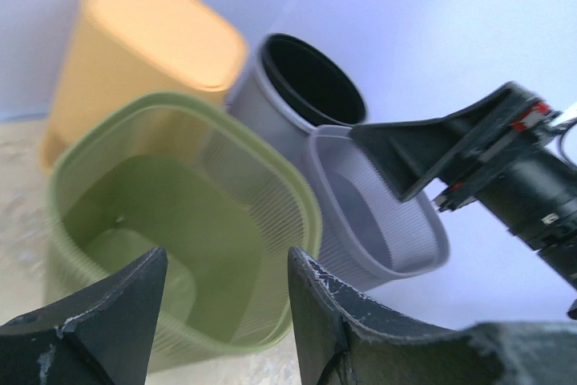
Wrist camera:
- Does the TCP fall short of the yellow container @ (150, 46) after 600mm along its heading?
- No
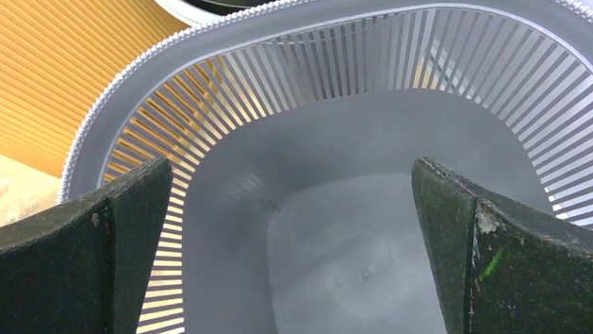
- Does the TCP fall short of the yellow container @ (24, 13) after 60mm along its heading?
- Yes
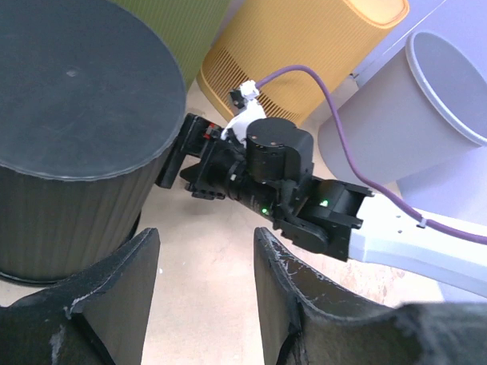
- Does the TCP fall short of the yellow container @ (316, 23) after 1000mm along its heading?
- No
